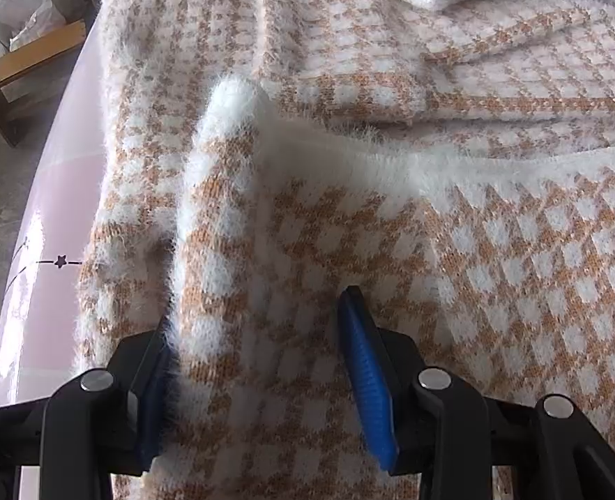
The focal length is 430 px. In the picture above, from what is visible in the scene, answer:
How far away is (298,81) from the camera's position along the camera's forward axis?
0.144 meters

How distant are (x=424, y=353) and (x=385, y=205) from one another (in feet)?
0.148

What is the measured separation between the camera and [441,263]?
122 mm

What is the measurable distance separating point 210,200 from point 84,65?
0.633 feet

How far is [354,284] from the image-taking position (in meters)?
0.122

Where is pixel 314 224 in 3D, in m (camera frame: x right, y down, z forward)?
(0.002, -0.007, 0.123)

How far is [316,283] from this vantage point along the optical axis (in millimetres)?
119

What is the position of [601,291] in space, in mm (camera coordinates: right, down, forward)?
(92, 16, 111)

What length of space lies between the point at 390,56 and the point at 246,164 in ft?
0.259

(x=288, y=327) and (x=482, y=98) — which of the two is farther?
(x=482, y=98)

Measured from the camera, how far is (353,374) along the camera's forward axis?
0.100m

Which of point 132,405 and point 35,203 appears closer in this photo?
point 132,405

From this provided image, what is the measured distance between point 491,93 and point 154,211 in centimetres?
12.7

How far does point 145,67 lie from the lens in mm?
160

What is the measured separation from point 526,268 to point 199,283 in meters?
0.094

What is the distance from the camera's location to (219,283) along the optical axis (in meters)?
0.101

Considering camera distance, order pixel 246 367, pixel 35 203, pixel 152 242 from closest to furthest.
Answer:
pixel 246 367, pixel 152 242, pixel 35 203

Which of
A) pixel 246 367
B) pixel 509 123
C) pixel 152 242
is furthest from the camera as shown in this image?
pixel 509 123

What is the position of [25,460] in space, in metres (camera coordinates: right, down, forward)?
(-0.053, 0.044, 0.063)

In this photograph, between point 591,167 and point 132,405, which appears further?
point 591,167

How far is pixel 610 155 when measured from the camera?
127 millimetres

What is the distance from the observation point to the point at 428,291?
120mm

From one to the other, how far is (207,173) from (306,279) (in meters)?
0.040
